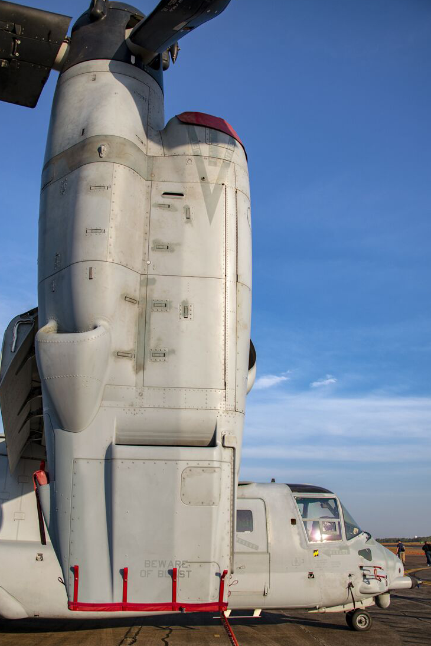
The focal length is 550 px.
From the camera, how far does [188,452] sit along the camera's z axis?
805 cm

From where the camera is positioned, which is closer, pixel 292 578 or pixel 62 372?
pixel 62 372

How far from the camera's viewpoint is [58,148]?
974cm

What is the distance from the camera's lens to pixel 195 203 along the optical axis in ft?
30.9

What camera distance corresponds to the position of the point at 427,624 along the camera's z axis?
1386cm

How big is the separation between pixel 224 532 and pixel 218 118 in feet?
23.7

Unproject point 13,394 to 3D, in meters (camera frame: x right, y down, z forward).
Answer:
(-4.16, 1.48, 11.23)

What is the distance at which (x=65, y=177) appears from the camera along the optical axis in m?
9.40

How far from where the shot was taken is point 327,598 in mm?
12793

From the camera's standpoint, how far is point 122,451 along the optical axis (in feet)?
26.0

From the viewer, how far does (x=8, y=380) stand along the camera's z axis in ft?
35.6

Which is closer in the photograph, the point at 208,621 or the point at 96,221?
the point at 96,221

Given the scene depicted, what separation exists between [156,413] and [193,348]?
46.5 inches

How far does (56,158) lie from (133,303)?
3.12 metres

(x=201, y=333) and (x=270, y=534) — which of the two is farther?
(x=270, y=534)

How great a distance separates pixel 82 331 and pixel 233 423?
2.77 metres

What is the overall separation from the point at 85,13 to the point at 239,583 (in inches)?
496

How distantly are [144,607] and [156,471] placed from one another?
182 cm

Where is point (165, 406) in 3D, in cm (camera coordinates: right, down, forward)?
(-77, 128, 837)

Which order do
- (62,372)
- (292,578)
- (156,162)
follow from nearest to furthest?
(62,372), (156,162), (292,578)

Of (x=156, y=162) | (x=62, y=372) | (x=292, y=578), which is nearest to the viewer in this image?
(x=62, y=372)

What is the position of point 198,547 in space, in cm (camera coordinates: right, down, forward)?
(-24, 317, 772)

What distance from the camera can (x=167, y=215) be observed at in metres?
9.32
